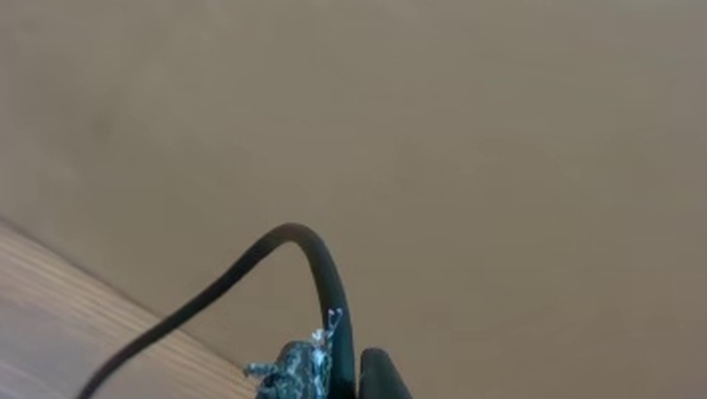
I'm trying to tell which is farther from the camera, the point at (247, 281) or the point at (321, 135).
the point at (247, 281)
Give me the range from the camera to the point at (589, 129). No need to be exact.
54 centimetres
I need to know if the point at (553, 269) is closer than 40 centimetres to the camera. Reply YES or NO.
NO
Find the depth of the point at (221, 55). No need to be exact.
55 centimetres
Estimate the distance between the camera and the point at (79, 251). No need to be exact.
71 centimetres
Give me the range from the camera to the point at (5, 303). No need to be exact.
65 centimetres
